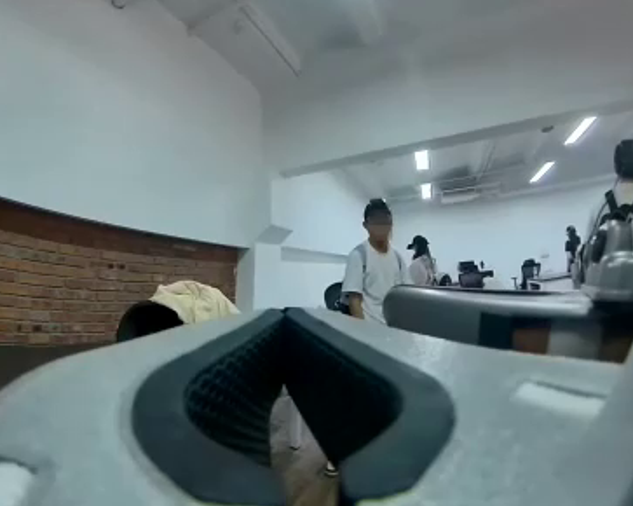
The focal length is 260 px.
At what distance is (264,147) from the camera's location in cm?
240.2

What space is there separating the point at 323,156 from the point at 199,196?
1097mm

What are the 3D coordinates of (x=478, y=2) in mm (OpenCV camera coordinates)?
(1565, -2087, 1494)

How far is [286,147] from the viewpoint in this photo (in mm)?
2299

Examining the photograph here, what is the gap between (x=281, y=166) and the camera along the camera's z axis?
7.637 ft

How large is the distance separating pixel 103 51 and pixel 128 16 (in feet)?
1.212

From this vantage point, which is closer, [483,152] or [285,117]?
[285,117]

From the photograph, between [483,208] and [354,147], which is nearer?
[354,147]

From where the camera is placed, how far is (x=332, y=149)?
6.988 feet

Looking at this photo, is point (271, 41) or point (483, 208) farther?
point (483, 208)

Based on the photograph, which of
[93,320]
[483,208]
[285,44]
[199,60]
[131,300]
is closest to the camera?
[93,320]

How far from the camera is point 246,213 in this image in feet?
7.328

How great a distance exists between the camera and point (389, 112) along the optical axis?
191.6 centimetres

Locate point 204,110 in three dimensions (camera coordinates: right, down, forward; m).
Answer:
(-0.866, -1.080, 1.713)

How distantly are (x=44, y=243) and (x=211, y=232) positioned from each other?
1112 mm

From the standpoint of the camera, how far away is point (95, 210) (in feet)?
3.537

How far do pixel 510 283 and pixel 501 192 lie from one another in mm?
2232

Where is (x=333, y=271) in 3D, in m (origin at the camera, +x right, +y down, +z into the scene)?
(0.282, 0.299, 4.337)

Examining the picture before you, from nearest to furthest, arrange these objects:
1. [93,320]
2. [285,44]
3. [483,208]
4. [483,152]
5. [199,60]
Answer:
1. [93,320]
2. [199,60]
3. [285,44]
4. [483,152]
5. [483,208]

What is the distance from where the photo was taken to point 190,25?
141.2 cm

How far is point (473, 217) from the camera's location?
6262 mm

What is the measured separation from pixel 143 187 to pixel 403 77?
215.7cm

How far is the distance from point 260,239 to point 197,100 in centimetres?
130.6
